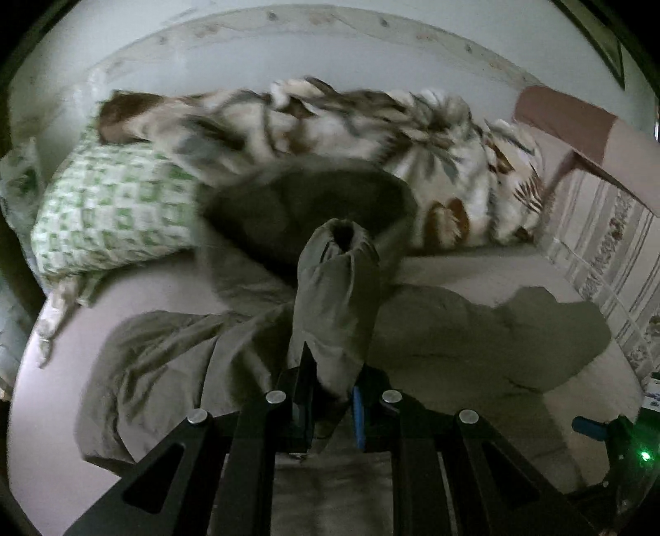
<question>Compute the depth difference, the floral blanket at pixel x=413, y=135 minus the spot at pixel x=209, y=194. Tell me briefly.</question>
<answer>7.7 inches.</answer>
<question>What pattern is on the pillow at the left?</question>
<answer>It has a green and white checked pattern.</answer>
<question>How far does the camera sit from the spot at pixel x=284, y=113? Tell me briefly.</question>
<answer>About 16.5 inches.</answer>
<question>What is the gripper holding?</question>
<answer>Part of a grey-green garment</answer>
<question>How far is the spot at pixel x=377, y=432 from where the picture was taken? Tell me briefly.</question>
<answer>It's about 2.6 inches away.</answer>
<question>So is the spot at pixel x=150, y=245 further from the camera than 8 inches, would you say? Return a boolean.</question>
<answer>True</answer>
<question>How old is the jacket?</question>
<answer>The photo doesn't show how old the jacket is.</answer>
